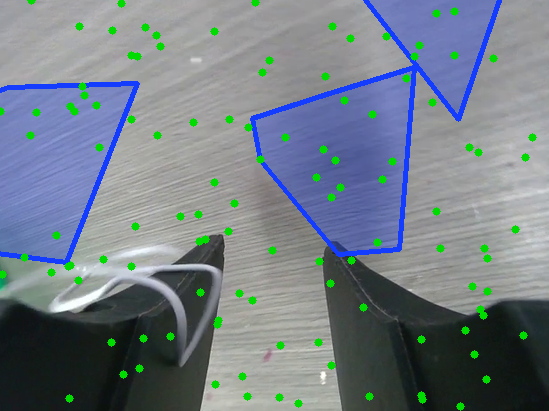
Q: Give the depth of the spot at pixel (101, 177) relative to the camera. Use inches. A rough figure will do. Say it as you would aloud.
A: Nine inches
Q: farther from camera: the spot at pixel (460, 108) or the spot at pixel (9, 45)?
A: The spot at pixel (9, 45)
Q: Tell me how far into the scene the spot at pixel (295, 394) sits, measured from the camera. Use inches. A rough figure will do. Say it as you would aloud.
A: Eight inches
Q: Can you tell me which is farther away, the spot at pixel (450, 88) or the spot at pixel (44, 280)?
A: The spot at pixel (44, 280)
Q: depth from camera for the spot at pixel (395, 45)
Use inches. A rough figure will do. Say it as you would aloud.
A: Six inches
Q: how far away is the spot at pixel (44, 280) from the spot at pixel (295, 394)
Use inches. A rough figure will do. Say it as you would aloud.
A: Eight inches
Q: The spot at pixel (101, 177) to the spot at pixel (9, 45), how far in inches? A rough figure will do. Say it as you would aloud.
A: Four inches
